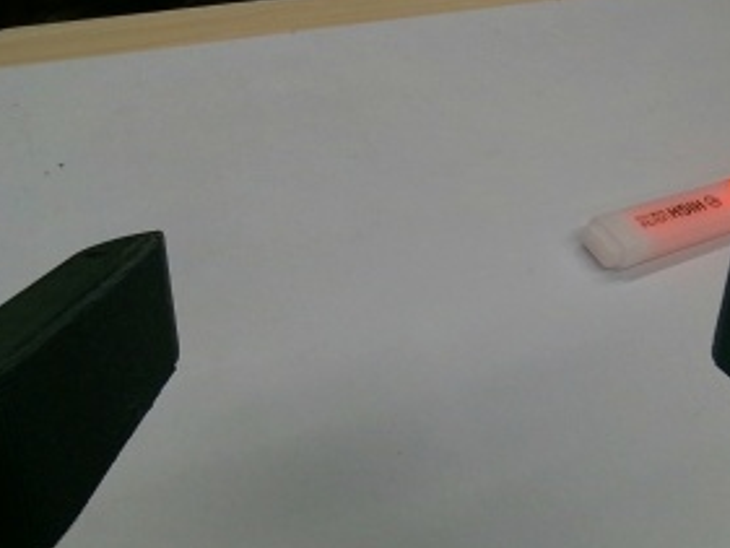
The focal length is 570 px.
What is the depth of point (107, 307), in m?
0.07
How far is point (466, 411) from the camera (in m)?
0.19
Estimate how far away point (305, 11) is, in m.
0.42
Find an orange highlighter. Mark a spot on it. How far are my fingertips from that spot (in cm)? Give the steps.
Where the fingertips would meet: at (456, 284), depth: about 11.4 cm
Orange highlighter: at (700, 211), depth: about 24.6 cm
Ahead = object depth - fingertip depth = 24.6 - 11.4 = 13.2 cm
Right of the fingertips: about 11.8 cm
Down from the fingertips: about -2.3 cm
Distance = sqrt(ahead^2 + right^2 + down^2) = sqrt(13.2^2 + 11.8^2 + (-2.3)^2) = 17.9 cm
